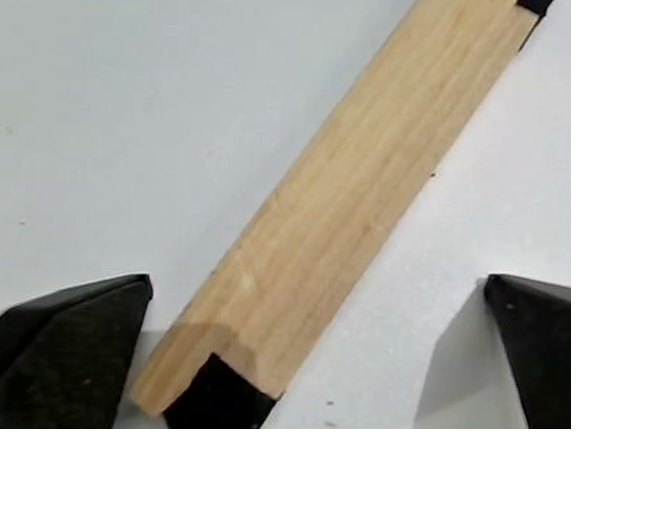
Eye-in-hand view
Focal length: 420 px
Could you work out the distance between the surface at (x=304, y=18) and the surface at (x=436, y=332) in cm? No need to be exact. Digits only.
9
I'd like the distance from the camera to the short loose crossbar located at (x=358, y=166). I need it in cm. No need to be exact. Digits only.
10
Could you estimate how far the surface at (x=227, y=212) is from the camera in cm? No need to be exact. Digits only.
11
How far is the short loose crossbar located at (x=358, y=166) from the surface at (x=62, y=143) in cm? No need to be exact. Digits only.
8
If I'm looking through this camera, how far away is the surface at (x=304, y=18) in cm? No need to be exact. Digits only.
12
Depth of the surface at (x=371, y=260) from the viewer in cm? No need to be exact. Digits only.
9
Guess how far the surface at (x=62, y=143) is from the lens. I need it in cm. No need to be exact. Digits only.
12
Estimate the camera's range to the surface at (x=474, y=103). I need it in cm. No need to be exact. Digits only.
10
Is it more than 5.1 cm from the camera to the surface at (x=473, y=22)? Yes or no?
yes
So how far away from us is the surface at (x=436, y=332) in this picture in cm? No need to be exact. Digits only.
9
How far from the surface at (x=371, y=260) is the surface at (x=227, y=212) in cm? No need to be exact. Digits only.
4
